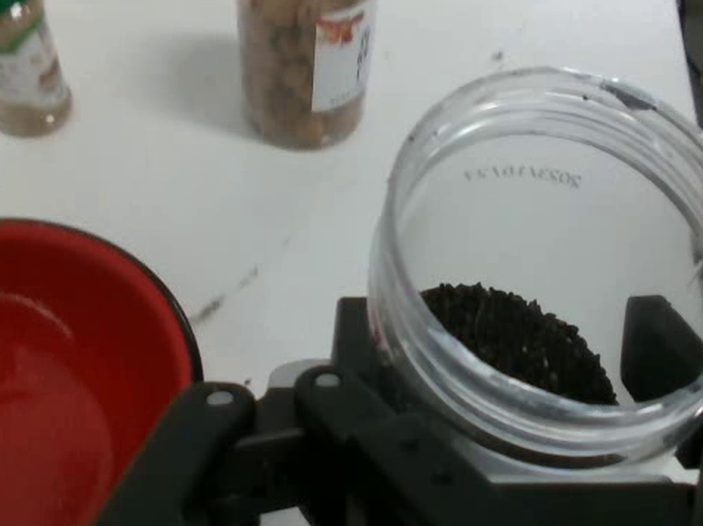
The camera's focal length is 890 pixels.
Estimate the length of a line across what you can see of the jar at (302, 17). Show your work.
Real size ≈ 6.2 cm
Edge pixels: (238, 17), (374, 17)
Size in pixels = 374 − 238 = 136 px
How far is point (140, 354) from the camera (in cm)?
33.8
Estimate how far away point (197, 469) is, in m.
0.121
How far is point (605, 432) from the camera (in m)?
0.143
